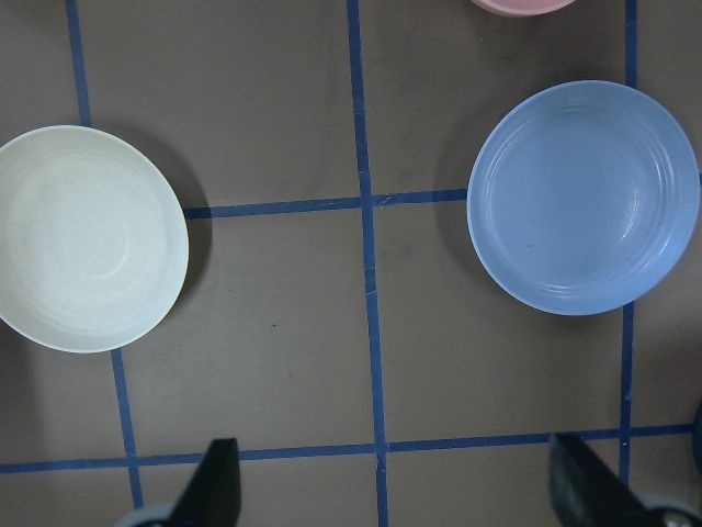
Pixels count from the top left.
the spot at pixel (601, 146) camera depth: 45 cm
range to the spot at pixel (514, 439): 50 cm
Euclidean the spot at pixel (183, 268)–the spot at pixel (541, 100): 34 cm
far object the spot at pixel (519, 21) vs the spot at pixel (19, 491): the spot at pixel (19, 491)
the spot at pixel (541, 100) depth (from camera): 43 cm
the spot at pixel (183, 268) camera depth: 46 cm
